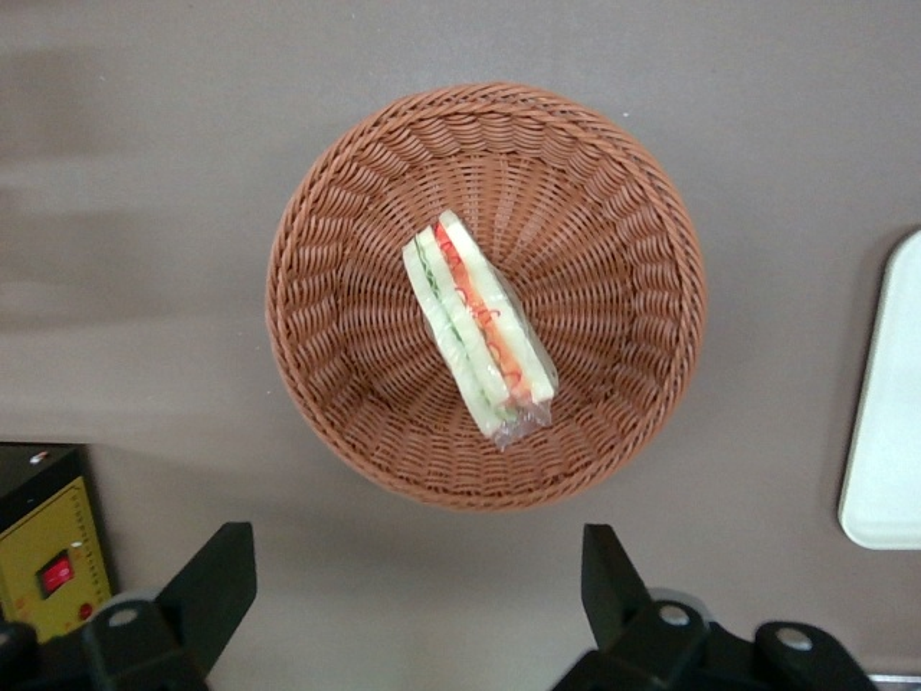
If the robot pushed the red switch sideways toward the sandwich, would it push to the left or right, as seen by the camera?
right
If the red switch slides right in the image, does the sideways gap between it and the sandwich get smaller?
yes
